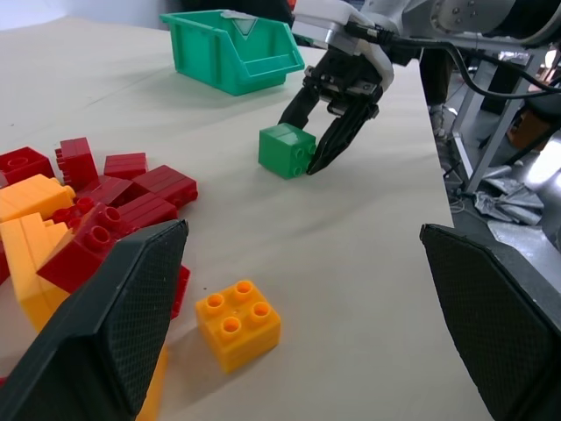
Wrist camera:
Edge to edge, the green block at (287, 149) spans 4.8 centimeters.
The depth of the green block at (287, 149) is 27.8 centimeters.
